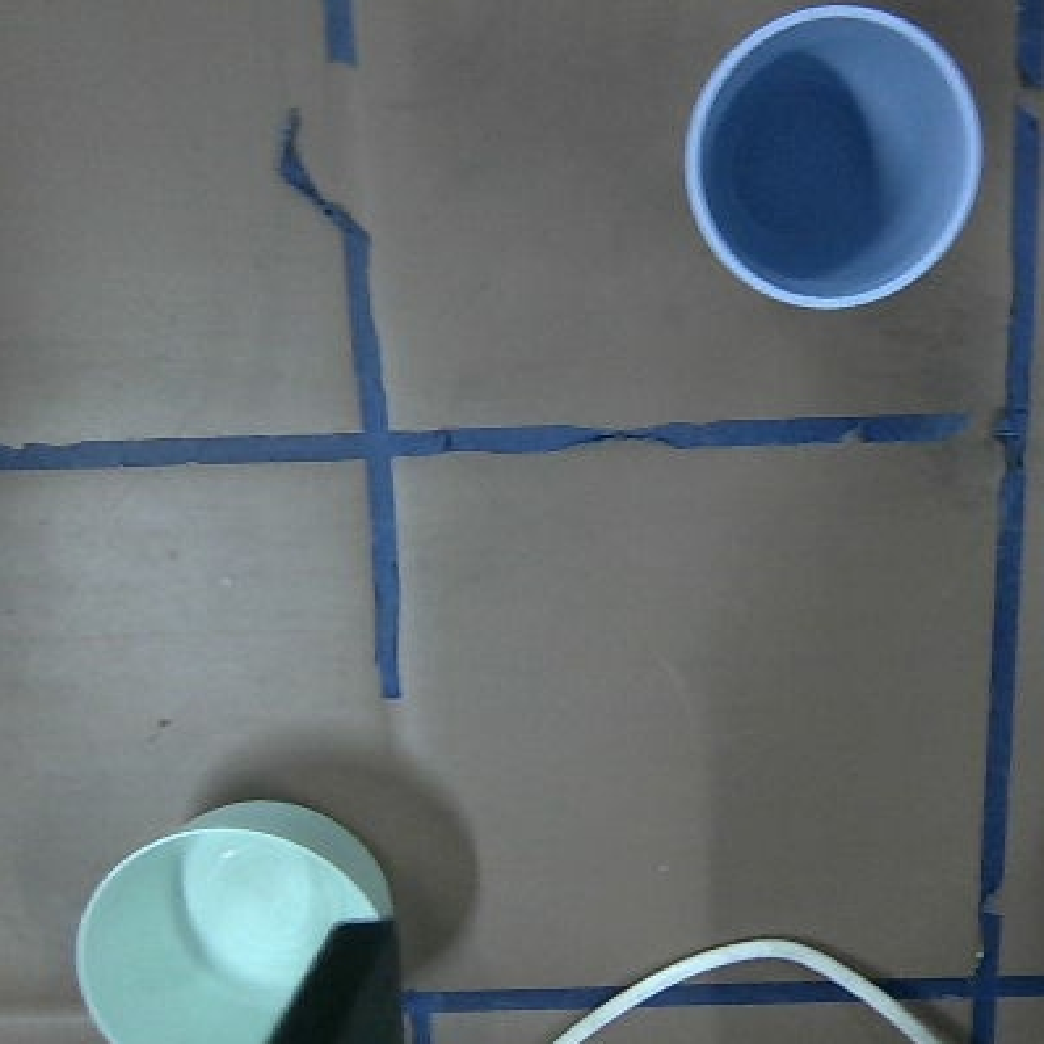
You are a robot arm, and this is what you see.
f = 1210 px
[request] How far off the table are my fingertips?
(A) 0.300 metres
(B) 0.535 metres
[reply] (A) 0.300 metres
